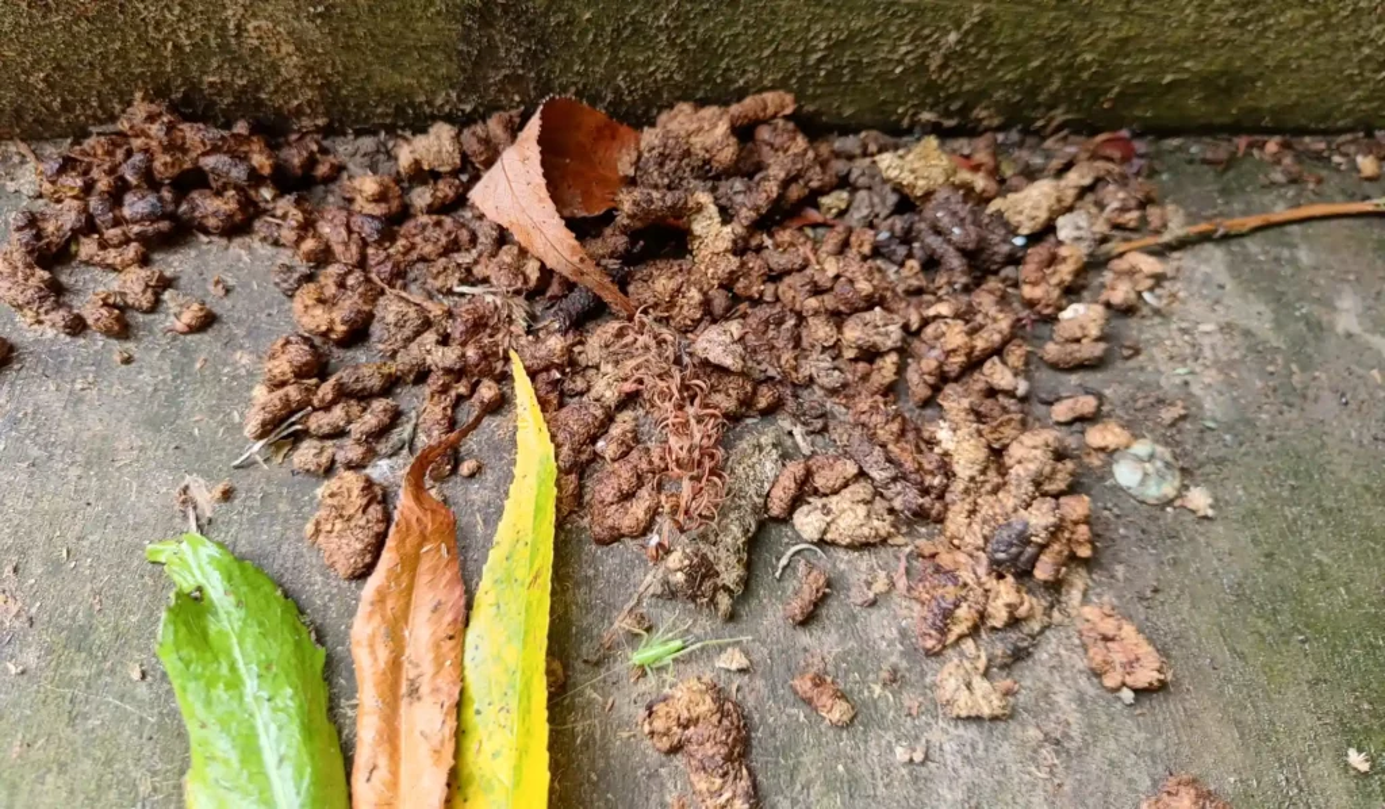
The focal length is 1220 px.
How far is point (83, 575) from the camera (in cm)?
18.5
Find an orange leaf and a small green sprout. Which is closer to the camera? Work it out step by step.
Orange leaf: at (574, 187), depth ≈ 21.1 cm
Small green sprout: at (670, 648), depth ≈ 18.5 cm
Compare the depths: 18.5 < 21.1
Closer: small green sprout
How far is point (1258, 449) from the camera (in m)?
0.206
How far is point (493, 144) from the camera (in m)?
0.217
